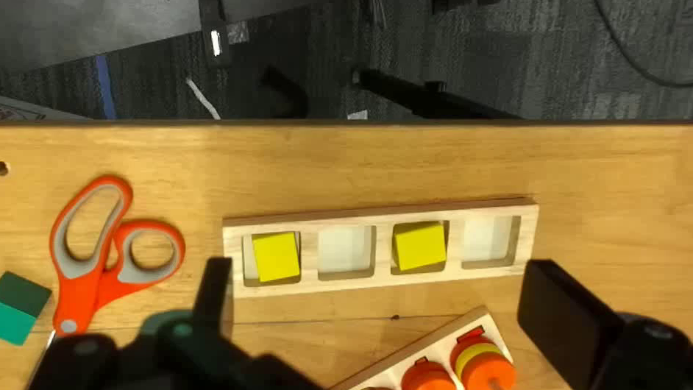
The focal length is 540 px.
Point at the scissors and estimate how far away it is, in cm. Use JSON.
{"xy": [94, 285], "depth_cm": 35.2}
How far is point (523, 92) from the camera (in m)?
1.305
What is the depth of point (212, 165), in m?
0.343
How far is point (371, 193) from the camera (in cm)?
36.2
